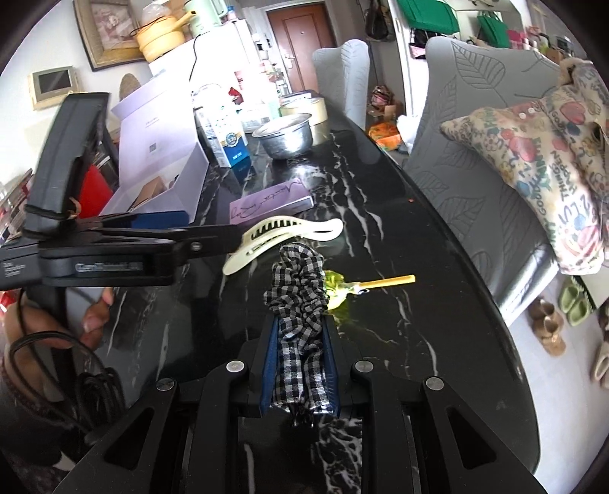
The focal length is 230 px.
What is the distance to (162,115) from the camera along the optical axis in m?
0.408

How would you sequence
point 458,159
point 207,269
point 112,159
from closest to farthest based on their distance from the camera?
point 207,269 → point 458,159 → point 112,159

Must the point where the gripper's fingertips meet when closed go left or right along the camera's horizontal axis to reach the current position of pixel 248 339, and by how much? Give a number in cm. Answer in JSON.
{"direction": "left", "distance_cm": 3.9}

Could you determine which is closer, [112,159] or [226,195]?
[226,195]

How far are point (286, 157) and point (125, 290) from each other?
0.987 feet

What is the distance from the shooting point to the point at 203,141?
0.477 metres

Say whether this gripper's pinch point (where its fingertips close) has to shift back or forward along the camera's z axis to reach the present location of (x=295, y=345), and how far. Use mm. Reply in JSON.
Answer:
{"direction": "back", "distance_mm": 24}

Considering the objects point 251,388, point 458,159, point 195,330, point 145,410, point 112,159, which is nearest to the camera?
point 145,410

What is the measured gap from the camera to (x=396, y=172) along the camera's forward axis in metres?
0.258

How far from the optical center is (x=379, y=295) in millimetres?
161

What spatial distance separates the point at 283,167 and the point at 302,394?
0.314m

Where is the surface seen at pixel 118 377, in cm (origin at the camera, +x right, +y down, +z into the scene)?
(-18.0, 11.7, 15.9)

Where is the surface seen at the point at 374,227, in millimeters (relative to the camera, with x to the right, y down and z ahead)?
(69, -29, 206)

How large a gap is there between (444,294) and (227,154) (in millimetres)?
387

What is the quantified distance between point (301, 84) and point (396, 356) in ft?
13.506

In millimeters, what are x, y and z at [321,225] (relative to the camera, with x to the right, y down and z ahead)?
(19, -29, 202)

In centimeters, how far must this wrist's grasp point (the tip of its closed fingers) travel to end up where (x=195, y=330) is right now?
10.6

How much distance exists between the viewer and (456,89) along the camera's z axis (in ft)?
0.881

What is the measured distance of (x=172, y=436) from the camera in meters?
0.047

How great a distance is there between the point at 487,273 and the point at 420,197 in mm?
174

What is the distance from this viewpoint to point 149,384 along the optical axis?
15.0 centimetres

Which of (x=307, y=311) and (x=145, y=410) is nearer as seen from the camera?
(x=145, y=410)

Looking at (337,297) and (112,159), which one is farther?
(112,159)

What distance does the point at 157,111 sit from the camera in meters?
0.410

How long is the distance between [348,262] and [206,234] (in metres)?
0.112

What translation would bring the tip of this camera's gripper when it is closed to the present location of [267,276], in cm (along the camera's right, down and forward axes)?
(-2.8, -2.2, 7.0)

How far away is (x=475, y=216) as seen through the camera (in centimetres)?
28.3
